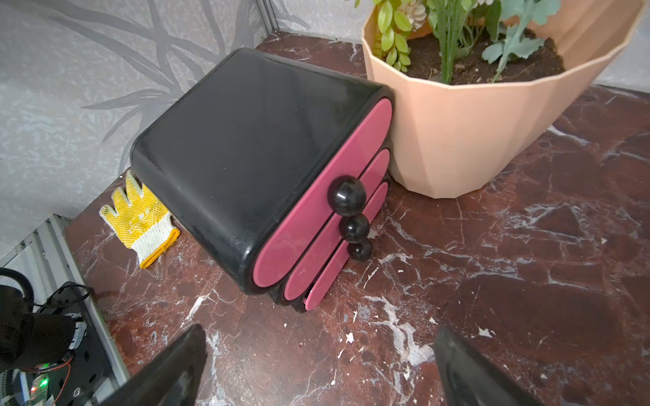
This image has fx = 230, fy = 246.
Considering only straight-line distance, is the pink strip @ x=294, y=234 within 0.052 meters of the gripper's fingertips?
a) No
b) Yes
a
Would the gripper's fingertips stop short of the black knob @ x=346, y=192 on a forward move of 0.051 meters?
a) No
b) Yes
b
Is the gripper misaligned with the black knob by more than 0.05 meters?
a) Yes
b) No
b
